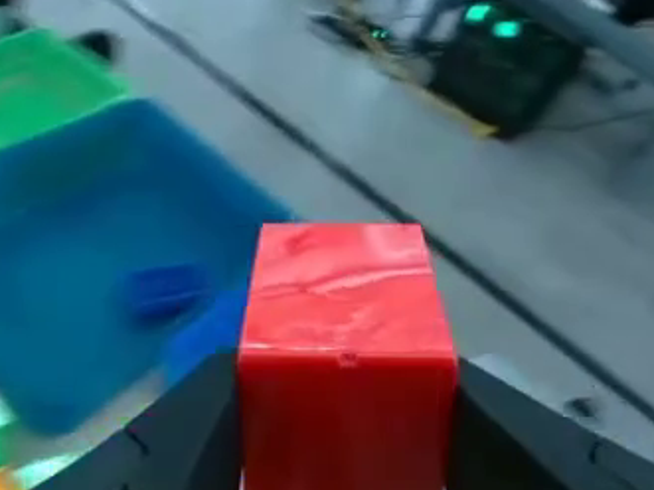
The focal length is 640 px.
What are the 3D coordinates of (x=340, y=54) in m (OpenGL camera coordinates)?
(0.056, 0.835, -2.872)

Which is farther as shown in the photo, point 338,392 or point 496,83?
point 496,83

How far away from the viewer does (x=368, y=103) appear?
8.789 ft

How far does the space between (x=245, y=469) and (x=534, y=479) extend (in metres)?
0.04

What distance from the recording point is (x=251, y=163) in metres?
2.10

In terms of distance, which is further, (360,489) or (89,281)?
(89,281)

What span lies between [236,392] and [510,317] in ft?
6.85

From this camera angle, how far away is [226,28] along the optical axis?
103.78 inches

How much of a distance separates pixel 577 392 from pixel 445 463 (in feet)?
6.68

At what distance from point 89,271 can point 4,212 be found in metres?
0.08

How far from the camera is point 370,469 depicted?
98 mm

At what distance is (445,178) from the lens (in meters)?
2.51

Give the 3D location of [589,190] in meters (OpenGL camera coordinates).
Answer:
(1.142, 0.234, -2.907)

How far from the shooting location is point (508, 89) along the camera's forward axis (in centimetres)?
288.3

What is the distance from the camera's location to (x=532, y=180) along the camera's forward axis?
9.064ft

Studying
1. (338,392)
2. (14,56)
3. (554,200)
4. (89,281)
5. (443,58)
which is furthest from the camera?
(443,58)

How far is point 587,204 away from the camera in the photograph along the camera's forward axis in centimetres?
281.3

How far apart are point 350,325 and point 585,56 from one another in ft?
9.82

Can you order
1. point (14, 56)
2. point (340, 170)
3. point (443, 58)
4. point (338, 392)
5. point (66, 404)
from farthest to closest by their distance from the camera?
point (443, 58), point (340, 170), point (14, 56), point (66, 404), point (338, 392)

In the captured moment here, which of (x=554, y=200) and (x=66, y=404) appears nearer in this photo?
(x=66, y=404)

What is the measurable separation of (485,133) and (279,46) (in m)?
0.97

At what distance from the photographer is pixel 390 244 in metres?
0.12

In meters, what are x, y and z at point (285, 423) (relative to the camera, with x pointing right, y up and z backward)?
(-0.006, -0.027, -0.095)
